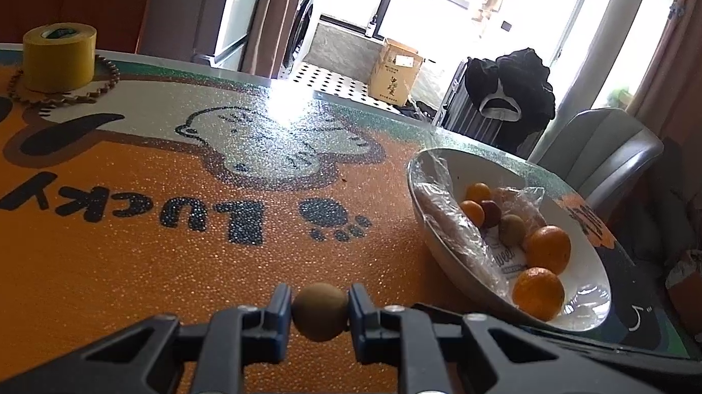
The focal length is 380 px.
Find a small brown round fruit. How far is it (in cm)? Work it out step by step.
Location: (319, 318)
Edges: (320, 282), (320, 342)
Apparent span = 342 - 282 = 60 px
True span ~ 2.1 cm
Depth = focal length * true span / apparent span = 380 * 2.1 / 60 = 13.3 cm
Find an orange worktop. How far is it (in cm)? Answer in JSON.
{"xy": [89, 270], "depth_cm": 16.6}
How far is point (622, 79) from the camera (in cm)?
117.4
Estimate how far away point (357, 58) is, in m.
2.78
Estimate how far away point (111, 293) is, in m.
0.16
